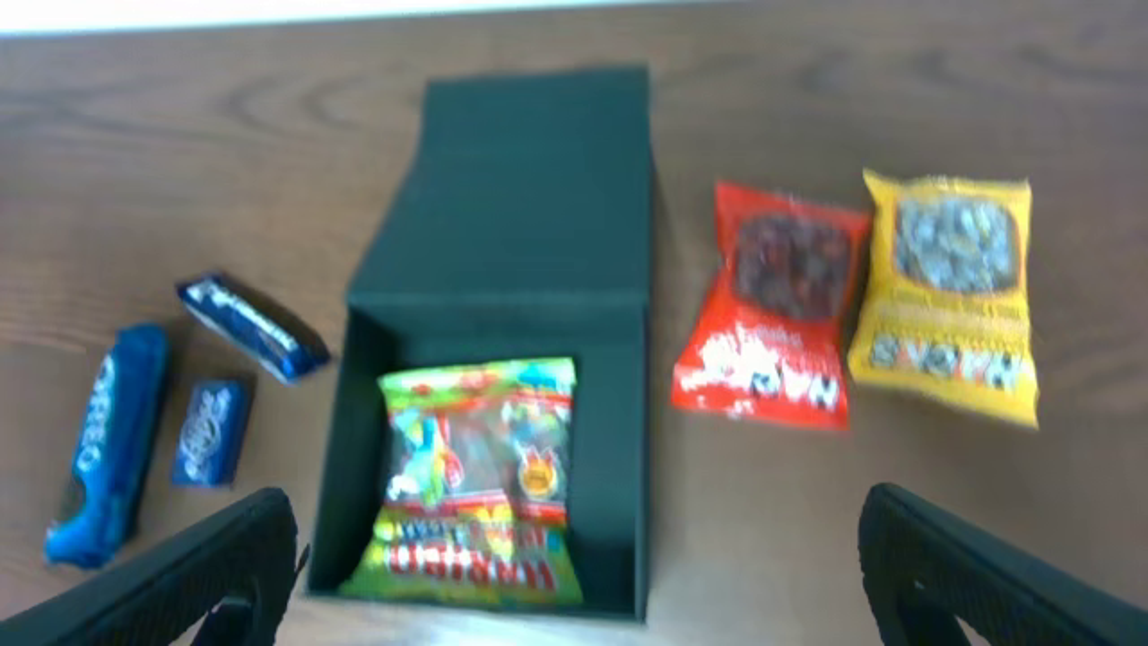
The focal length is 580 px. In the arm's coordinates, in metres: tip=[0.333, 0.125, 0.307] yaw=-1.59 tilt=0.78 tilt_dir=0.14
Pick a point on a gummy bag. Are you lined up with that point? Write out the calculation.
Gummy bag: pixel (433, 557)
Where the gripper would land if it went straight down: (639, 527)
Error right in the picture ≈ -0.127 m
Error up in the picture ≈ -0.018 m
Picture right, in the arm's axes = (cos(yaw), sin(yaw)) = (cos(-1.59), sin(-1.59)) = (-0.019, -1.000)
Picture up, in the arm's axes = (-sin(yaw), cos(yaw)) = (1.000, -0.019)
Move = error right * picture right + error up * picture up = -0.127 * (-0.019, -1.000) + (-0.018) * (1.000, -0.019) = (-0.016, 0.127) m
Target = tip + move = (0.333, 0.125) + (-0.016, 0.127) = (0.317, 0.252) m
Distance to move = sqrt((-0.016)^2 + 0.127^2) = 0.128 m
Lined up (within 0.02 m)? 0.128 >= 0.02, so no
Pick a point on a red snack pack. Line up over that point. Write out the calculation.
Red snack pack: pixel (759, 370)
Where the gripper would land if it went straight down: (639, 527)
Error right in the picture ≈ 0.082 m
Error up in the picture ≈ 0.100 m
Picture right, in the arm's axes = (cos(yaw), sin(yaw)) = (cos(-1.59), sin(-1.59)) = (-0.019, -1.000)
Picture up, in the arm's axes = (-sin(yaw), cos(yaw)) = (1.000, -0.019)
Move = error right * picture right + error up * picture up = 0.082 * (-0.019, -1.000) + 0.100 * (1.000, -0.019) = (0.098, -0.084) m
Target = tip + move = (0.333, 0.125) + (0.098, -0.084) = (0.431, 0.041) m
Distance to move = sqrt(0.098^2 + (-0.084)^2) = 0.129 m
Lined up before the move (within 0.02 m)? 0.129 >= 0.02, so no
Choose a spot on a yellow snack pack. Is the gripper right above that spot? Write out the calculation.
Yellow snack pack: pixel (942, 347)
Where the gripper would land if it went straight down: (639, 527)
Error right in the picture ≈ 0.198 m
Error up in the picture ≈ 0.110 m
Picture right, in the arm's axes = (cos(yaw), sin(yaw)) = (cos(-1.59), sin(-1.59)) = (-0.019, -1.000)
Picture up, in the arm's axes = (-sin(yaw), cos(yaw)) = (1.000, -0.019)
Move = error right * picture right + error up * picture up = 0.198 * (-0.019, -1.000) + 0.110 * (1.000, -0.019) = (0.106, -0.200) m
Target = tip + move = (0.333, 0.125) + (0.106, -0.200) = (0.439, -0.075) m
Distance to move = sqrt(0.106^2 + (-0.200)^2) = 0.226 m
Lined up (within 0.02 m)? 0.226 >= 0.02, so no
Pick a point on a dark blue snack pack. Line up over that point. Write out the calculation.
Dark blue snack pack: pixel (253, 322)
Where the gripper would land if it went straight down: (639, 527)
Error right in the picture ≈ -0.294 m
Error up in the picture ≈ 0.148 m
Picture right, in the arm's axes = (cos(yaw), sin(yaw)) = (cos(-1.59), sin(-1.59)) = (-0.019, -1.000)
Picture up, in the arm's axes = (-sin(yaw), cos(yaw)) = (1.000, -0.019)
Move = error right * picture right + error up * picture up = -0.294 * (-0.019, -1.000) + 0.148 * (1.000, -0.019) = (0.154, 0.291) m
Target = tip + move = (0.333, 0.125) + (0.154, 0.291) = (0.487, 0.416) m
Distance to move = sqrt(0.154^2 + 0.291^2) = 0.329 m
Lined up before the move (within 0.02 m)? 0.329 >= 0.02, so no
